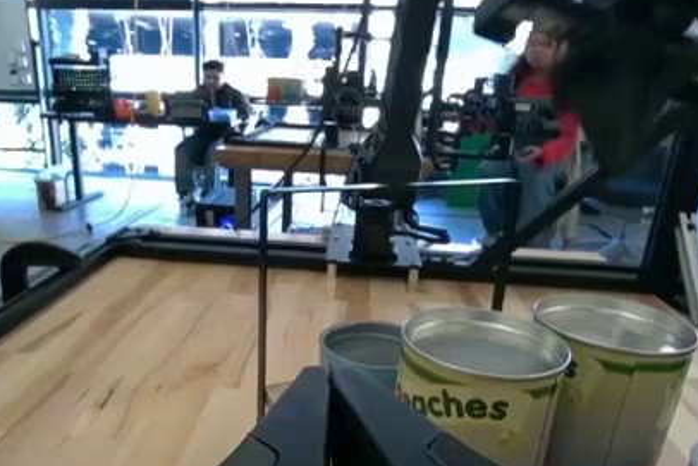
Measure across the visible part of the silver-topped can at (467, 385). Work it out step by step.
True size ≈ 6.3 cm
Edge pixels: (399, 367), (554, 408)
Apparent size = sqrt((554 - 399)^2 + (408 - 367)^2) = 160 px
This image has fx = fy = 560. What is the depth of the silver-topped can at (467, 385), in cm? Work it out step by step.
Distance from the camera = focal length * true size / apparent size = 560 * 6.3 / 160 = 22.1 cm
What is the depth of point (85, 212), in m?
3.981
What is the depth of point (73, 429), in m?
0.415
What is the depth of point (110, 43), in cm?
380.6
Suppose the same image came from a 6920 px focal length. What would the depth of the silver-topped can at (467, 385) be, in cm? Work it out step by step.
Distance from the camera = focal length * true size / apparent size = 6920 * 6.3 / 160 = 272.5 cm
